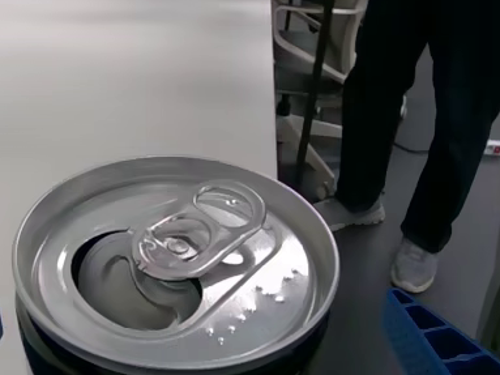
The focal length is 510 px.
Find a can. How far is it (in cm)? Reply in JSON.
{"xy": [169, 350], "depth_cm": 6.8}
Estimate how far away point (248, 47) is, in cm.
50.2
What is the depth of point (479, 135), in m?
1.307
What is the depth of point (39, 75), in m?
0.416
